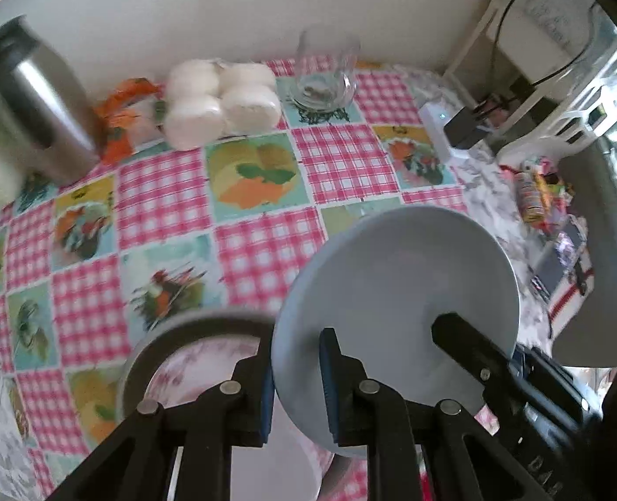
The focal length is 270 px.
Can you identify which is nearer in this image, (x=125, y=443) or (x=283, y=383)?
(x=125, y=443)

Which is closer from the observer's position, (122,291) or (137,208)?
(122,291)

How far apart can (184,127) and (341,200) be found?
20.9 centimetres

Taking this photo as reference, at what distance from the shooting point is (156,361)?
188 mm

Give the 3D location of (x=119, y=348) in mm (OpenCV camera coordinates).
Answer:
(-210, 107, 231)

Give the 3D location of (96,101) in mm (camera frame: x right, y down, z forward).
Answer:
(-381, -286, 320)

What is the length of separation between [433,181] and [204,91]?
1.102ft

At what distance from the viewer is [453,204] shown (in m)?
0.360

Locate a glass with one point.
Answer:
(325, 77)

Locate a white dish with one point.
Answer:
[270, 484]

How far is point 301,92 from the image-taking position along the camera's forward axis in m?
0.344

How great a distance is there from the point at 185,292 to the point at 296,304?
0.213 meters

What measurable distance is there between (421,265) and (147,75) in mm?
513

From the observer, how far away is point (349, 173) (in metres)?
0.337

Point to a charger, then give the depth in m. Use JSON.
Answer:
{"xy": [459, 134], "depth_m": 0.335}

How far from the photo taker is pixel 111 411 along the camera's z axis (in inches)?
8.03

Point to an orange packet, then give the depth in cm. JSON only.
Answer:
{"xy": [121, 116], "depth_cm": 26.8}

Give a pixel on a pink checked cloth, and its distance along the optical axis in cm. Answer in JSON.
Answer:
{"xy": [174, 204], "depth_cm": 28.9}

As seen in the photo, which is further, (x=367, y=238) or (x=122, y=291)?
(x=122, y=291)

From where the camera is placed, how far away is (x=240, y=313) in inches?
8.27

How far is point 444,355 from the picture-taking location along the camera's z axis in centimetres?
12.0

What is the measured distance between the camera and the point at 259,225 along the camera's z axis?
30.0 centimetres

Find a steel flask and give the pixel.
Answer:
(34,112)
